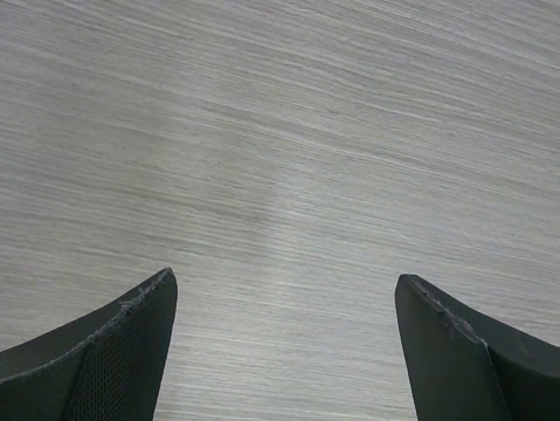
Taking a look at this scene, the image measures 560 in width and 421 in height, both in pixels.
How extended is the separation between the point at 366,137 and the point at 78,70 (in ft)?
0.638

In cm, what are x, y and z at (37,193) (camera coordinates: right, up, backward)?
(-15.2, 1.0, -29.3)

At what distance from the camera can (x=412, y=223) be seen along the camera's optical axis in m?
0.341

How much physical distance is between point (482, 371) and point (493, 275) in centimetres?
30.6

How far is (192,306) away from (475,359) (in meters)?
0.253

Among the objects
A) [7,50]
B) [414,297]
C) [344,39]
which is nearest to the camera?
[414,297]

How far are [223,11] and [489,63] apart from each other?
0.658 ft

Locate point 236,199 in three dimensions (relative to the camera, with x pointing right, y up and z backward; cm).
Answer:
(-2.9, 0.7, -31.6)

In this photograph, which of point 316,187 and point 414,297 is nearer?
point 414,297

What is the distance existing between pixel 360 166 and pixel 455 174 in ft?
0.252

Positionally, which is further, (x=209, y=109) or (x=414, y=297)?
(x=209, y=109)

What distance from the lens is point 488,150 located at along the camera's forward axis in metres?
0.349

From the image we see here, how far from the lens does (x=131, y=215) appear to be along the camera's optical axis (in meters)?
0.305

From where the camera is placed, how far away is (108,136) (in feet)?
0.981

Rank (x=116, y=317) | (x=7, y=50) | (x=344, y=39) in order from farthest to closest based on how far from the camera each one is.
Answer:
1. (x=344, y=39)
2. (x=7, y=50)
3. (x=116, y=317)

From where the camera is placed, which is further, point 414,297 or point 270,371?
point 270,371

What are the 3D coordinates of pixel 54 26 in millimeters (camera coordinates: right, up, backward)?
(-138, 113, -290)

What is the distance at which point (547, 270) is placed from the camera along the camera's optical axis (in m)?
0.365

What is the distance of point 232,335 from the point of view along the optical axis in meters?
0.321

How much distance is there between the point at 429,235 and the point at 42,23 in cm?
29.6

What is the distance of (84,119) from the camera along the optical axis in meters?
0.296

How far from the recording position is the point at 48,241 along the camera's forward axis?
29.6 cm

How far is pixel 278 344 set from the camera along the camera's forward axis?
0.328 m
